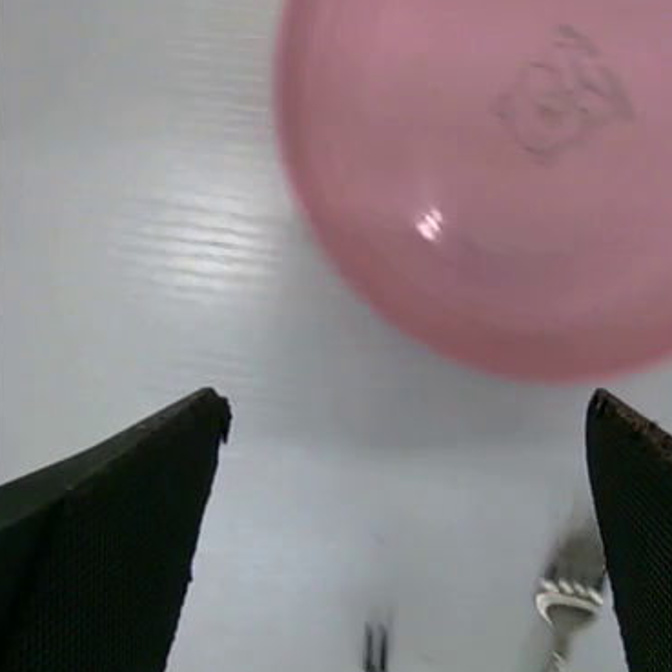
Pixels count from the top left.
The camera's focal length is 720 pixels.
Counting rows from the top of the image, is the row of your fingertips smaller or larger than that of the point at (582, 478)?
Smaller.
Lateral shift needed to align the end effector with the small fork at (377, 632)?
1.5 cm to the left.
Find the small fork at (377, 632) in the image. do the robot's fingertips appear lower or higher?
Higher.
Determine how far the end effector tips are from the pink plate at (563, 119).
Around 15.8 cm.
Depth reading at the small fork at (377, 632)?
Around 29.4 cm.
